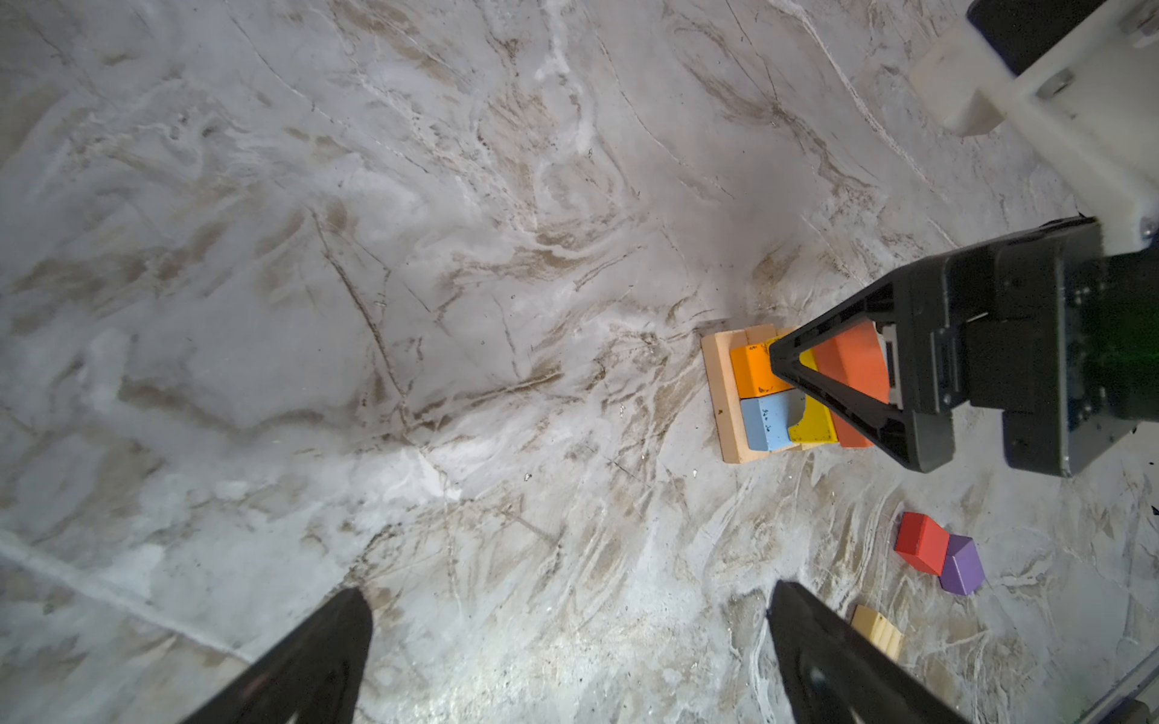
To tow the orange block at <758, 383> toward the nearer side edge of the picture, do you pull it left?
no
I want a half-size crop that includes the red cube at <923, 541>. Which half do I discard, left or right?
left
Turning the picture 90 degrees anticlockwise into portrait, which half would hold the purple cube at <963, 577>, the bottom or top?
top
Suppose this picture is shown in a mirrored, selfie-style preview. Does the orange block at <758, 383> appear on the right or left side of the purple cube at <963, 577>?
right
